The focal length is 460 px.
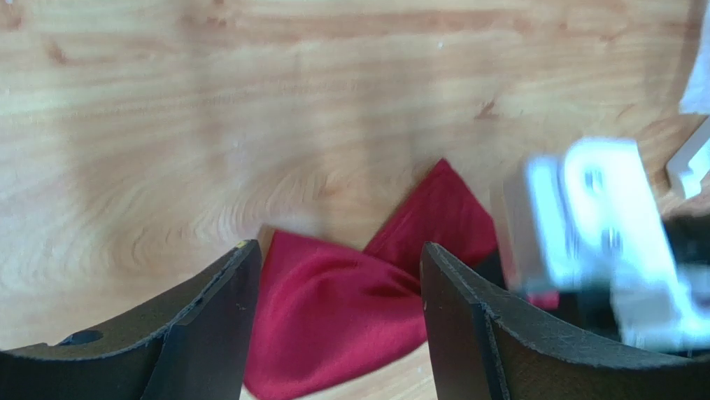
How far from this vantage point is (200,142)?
0.739ft

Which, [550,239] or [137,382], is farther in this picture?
[550,239]

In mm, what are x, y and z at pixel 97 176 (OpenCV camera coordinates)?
(-118, -11, 203)

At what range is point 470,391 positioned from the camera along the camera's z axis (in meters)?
0.093

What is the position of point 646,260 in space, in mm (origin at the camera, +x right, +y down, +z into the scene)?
(86, 18, 136)

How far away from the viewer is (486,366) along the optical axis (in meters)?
0.083

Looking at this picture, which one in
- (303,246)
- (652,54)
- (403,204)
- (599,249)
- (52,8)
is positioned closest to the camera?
(599,249)

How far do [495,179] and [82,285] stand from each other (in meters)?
0.269

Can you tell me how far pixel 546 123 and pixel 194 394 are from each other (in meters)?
0.345

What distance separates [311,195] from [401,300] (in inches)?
3.47

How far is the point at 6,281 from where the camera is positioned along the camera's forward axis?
18.8 centimetres

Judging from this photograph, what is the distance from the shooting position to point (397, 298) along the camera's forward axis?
0.286 metres

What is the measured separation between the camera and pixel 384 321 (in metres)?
0.277

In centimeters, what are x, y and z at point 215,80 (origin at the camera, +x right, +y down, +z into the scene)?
(-7.1, -6.0, 22.7)

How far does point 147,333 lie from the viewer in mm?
74

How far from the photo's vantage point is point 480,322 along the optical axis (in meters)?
0.086

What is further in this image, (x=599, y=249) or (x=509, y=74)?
(x=509, y=74)

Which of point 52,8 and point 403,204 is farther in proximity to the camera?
point 403,204

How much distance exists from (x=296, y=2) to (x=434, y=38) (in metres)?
0.099

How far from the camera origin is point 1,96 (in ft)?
0.597

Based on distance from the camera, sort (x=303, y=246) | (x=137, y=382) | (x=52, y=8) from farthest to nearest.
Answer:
1. (x=303, y=246)
2. (x=52, y=8)
3. (x=137, y=382)

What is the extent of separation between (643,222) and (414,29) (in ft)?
0.636
